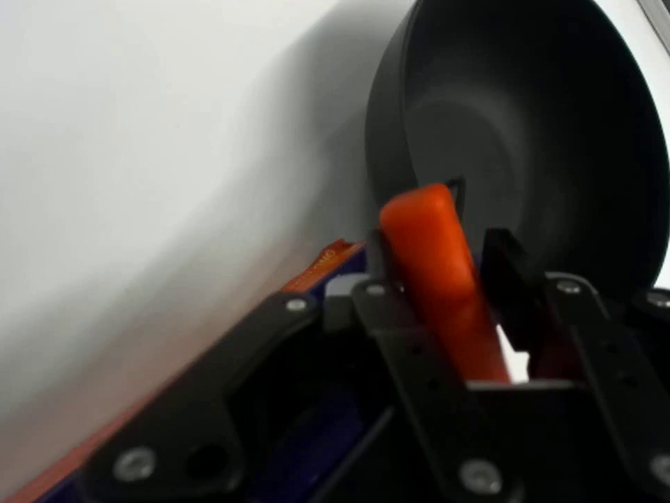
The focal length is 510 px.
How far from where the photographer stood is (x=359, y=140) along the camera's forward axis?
0.251 metres

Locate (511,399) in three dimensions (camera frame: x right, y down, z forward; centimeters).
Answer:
(3.1, 2.6, 8.9)

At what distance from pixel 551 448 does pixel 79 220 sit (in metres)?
0.168

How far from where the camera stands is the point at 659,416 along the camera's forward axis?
0.074 metres

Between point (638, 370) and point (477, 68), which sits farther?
point (477, 68)

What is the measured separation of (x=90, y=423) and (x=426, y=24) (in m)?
0.216

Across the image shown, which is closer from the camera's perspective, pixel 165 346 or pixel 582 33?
pixel 165 346

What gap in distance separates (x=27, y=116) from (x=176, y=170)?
0.170 feet

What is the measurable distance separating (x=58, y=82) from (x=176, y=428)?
0.160m

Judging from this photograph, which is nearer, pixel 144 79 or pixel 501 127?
pixel 144 79

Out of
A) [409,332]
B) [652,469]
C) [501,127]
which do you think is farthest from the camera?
[501,127]

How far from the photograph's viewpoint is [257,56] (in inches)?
9.18

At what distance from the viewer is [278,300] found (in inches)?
4.71

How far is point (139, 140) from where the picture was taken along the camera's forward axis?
200 mm

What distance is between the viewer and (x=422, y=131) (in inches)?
10.35

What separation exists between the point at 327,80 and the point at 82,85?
10.7cm

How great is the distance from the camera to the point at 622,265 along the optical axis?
229mm

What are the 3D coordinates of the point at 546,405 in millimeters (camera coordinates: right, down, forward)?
(36, 27, 87)

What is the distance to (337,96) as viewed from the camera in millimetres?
250

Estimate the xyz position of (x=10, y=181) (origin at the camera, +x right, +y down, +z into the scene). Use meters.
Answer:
(-0.108, -0.024, 0.177)

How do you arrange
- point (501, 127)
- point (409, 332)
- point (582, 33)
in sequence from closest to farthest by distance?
point (409, 332)
point (582, 33)
point (501, 127)

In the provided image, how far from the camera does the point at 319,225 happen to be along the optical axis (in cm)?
23.0
